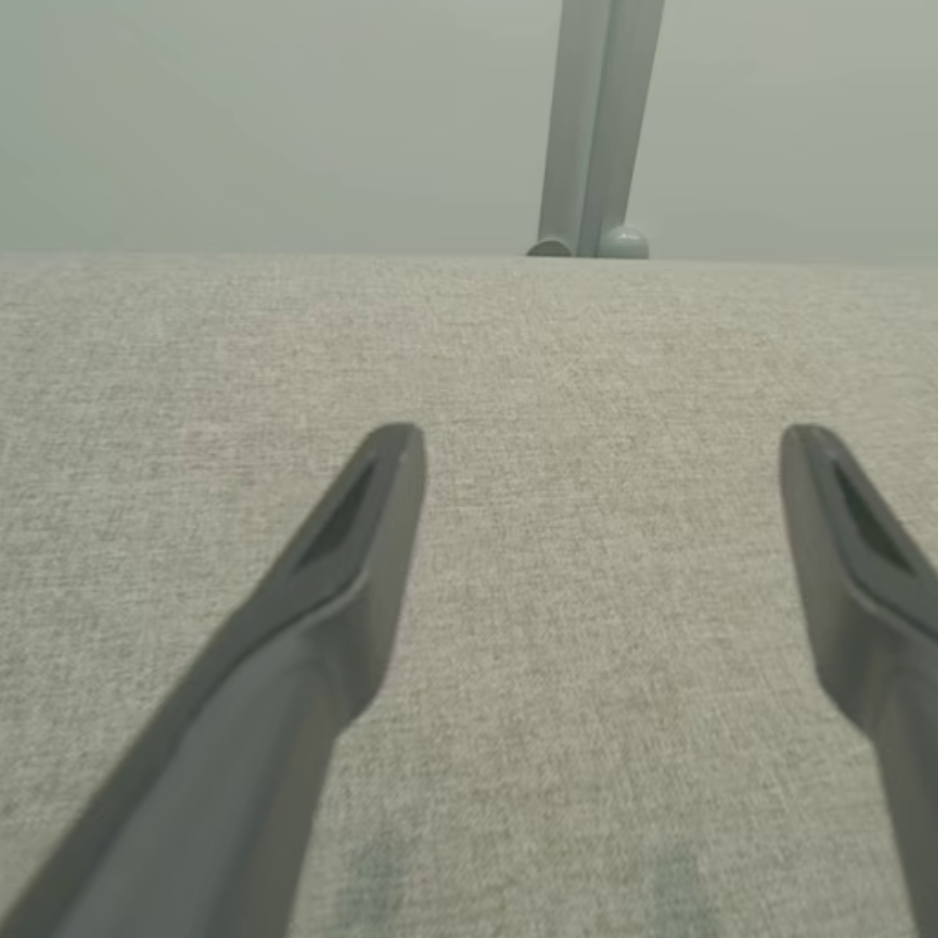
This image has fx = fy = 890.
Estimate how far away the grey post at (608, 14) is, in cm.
61.6
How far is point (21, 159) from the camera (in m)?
0.549
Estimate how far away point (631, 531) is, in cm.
20.8
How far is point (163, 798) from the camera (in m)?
0.061
